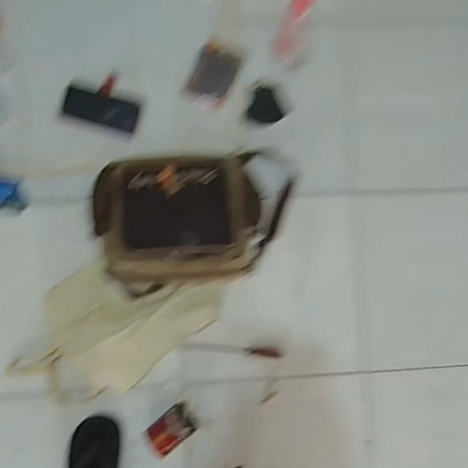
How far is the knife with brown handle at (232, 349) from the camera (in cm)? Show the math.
Edge pixels: (183, 344), (283, 353)
Physical size across the line of sight ≈ 22.0 cm
Apparent size = √((283 - 183)² + (353 - 344)²) = 100 px
Focal length ≈ 430 px
Depth = focal length × physical size / apparent size = 430 × 22.0 / 100 = 94.6 cm
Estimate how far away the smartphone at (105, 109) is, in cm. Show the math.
Edge pixels: (64, 98), (138, 119)
Physical size across the line of sight ≈ 16.9 cm
Apparent size = √((138 - 64)² + (119 - 98)²) = 77 px
Depth = focal length × physical size / apparent size = 430 × 16.9 / 77 = 94.4 cm
